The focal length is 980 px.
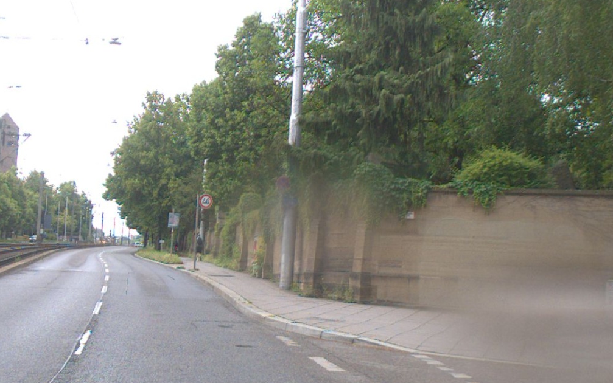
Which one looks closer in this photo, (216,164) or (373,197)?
(373,197)

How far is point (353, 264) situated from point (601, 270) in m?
5.79

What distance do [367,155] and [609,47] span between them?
21.9ft

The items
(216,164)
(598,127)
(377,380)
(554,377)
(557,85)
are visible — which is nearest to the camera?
(377,380)

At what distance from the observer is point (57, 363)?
11237 millimetres

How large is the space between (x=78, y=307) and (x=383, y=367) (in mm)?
8563

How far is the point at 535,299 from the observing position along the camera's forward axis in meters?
22.8

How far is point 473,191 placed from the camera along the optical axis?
23467mm

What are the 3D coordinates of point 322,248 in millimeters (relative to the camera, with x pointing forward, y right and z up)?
(25371, 397, -1393)

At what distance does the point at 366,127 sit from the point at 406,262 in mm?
3426

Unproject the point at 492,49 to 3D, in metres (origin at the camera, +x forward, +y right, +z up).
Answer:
(27.52, 5.08, 3.70)

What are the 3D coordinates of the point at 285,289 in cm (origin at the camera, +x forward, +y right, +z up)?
(2739, -59, -261)

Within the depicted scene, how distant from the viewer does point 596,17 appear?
21.3m

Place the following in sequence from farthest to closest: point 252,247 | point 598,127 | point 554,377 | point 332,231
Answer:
point 252,247 > point 598,127 > point 332,231 > point 554,377

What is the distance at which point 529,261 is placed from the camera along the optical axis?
23.0m

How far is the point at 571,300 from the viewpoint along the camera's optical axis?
74.3 ft

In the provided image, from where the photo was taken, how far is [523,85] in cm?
2655

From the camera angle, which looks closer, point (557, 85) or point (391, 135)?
point (557, 85)

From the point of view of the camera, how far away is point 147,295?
23897mm

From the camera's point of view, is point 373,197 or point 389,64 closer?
point 373,197

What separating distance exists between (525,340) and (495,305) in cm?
590

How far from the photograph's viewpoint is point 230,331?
1594cm

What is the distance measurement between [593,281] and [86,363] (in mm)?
13835
